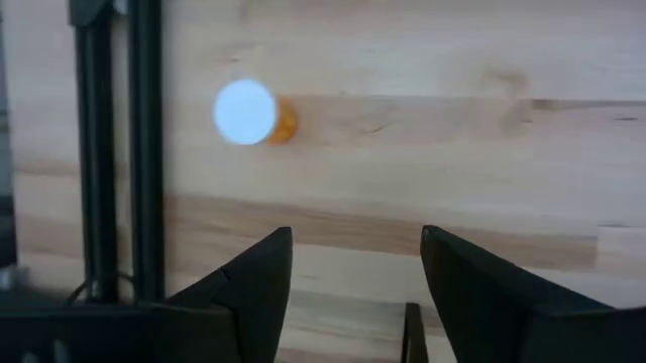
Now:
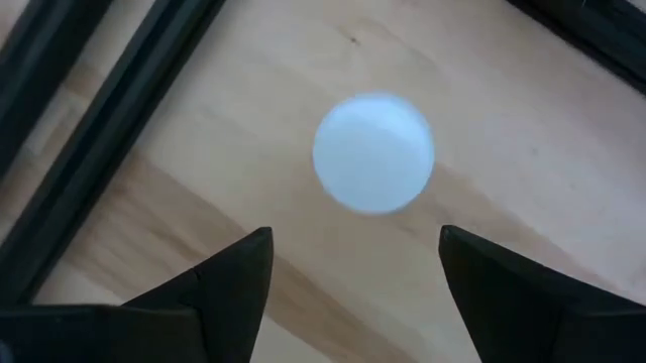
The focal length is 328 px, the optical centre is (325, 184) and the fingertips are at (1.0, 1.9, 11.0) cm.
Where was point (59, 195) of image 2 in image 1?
[142, 245]
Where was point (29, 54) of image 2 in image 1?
[93, 182]
